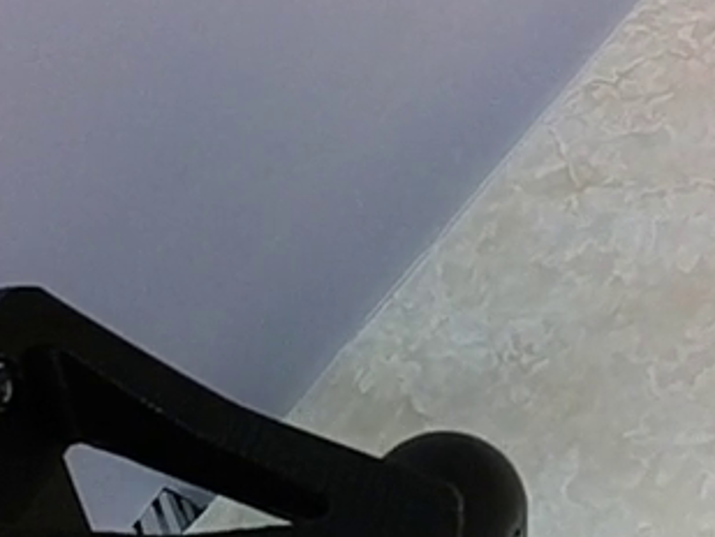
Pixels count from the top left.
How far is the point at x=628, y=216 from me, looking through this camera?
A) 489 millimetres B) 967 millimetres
A)
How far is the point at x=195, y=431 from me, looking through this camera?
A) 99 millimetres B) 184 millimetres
A)
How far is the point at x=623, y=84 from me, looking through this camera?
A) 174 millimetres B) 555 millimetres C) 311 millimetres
B)
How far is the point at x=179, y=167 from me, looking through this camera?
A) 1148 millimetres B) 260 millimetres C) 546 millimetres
C)
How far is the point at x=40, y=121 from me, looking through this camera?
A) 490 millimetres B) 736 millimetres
A)
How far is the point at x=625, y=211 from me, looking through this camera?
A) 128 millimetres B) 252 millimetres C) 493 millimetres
C)
